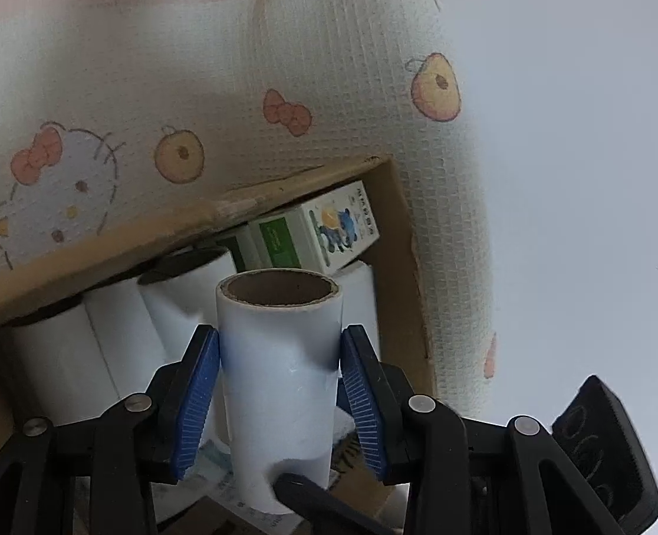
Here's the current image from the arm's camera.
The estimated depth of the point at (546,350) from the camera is 38 cm.
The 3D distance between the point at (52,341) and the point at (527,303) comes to 43 cm.
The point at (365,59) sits 26 cm from the camera.
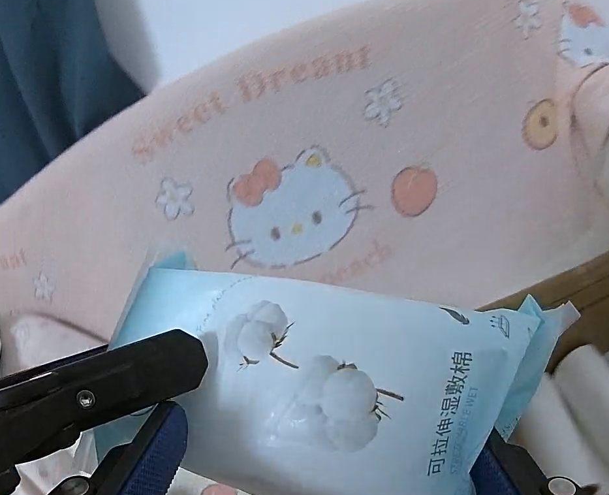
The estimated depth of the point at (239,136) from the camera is 51 cm.
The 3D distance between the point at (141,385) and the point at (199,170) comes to 46 cm.
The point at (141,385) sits 10 cm from the camera.
